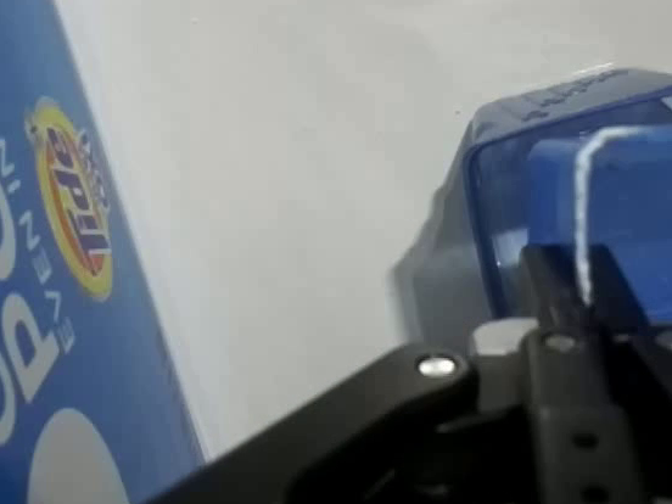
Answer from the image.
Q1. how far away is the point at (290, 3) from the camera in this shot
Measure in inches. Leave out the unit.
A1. 9.8

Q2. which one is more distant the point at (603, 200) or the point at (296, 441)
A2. point at (603, 200)

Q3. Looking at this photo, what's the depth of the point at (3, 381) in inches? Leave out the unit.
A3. 5.9

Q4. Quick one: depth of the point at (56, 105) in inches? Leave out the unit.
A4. 8.7

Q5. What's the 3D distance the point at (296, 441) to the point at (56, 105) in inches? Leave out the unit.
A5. 5.6

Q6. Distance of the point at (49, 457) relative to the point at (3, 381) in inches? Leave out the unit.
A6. 0.8

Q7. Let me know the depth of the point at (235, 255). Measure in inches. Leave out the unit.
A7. 10.7

